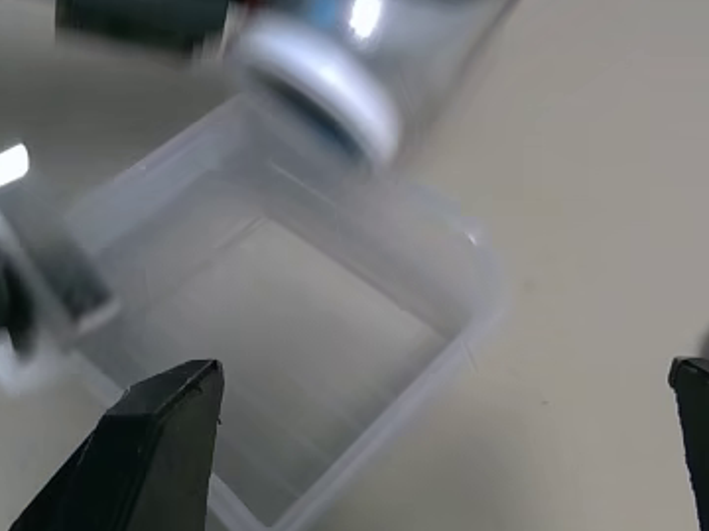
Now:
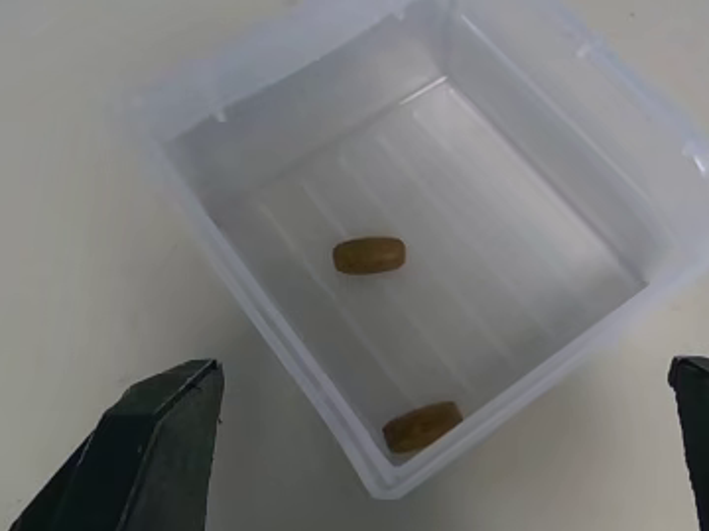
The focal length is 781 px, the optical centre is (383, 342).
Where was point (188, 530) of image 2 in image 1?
on the gripper
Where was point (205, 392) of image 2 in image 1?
on the gripper
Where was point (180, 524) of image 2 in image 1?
on the gripper
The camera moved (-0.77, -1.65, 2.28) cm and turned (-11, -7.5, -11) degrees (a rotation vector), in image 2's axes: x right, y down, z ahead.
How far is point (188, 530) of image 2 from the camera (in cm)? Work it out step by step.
Match in image 1: it moves with the camera, so can't triangulate
Estimated depth: about 10.7 cm
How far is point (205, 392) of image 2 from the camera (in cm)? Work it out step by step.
Match in image 1: it moves with the camera, so can't triangulate
Estimated depth: about 11.8 cm
